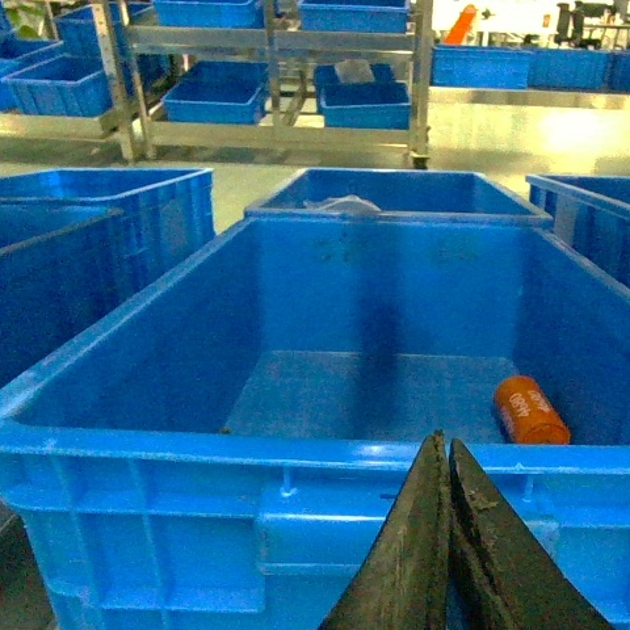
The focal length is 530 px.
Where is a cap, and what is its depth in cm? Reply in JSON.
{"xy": [528, 411], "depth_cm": 43.3}
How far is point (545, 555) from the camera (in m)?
0.067
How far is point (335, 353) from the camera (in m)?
0.614
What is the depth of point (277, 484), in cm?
18.1
